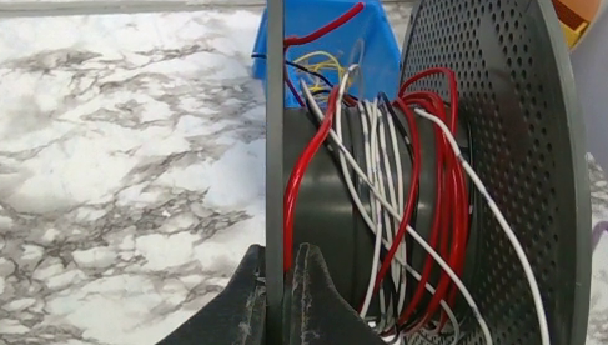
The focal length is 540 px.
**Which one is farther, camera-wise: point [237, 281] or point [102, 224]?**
Point [102, 224]

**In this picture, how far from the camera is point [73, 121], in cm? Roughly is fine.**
60 cm

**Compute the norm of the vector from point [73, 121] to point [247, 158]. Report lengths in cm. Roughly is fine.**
20 cm

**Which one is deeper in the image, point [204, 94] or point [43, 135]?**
Point [204, 94]

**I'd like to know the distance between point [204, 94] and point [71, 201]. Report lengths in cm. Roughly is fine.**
21 cm

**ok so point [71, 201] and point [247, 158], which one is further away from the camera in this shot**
Point [247, 158]

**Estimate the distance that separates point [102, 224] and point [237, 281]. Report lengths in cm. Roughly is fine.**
47 cm

